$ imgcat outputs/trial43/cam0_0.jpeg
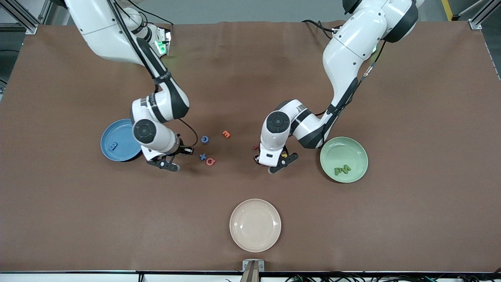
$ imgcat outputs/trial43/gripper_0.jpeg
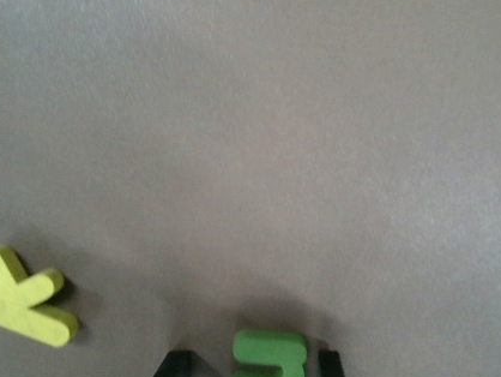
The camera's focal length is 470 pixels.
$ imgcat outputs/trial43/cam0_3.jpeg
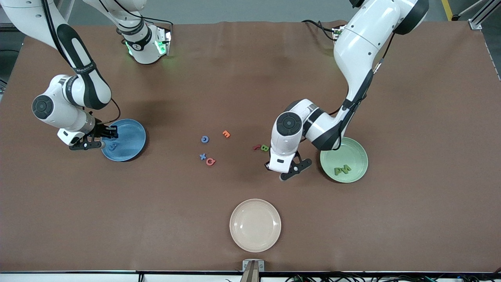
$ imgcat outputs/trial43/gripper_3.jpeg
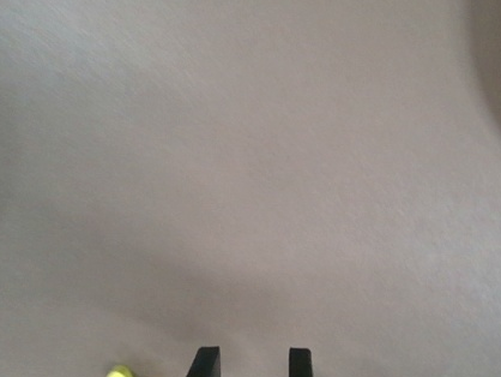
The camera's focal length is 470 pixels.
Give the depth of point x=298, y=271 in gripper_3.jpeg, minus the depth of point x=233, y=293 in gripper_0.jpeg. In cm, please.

5.5 cm

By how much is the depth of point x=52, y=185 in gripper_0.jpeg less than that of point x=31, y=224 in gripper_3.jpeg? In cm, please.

6.2 cm

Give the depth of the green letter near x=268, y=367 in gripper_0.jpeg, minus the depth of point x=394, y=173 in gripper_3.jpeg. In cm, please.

-5.2 cm

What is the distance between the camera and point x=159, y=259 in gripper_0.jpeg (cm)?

15.1 cm

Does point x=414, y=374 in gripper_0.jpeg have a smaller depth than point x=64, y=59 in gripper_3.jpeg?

Yes

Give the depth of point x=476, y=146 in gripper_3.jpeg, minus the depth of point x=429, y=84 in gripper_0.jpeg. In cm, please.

5.8 cm

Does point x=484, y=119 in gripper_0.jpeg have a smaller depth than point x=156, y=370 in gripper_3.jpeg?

Yes

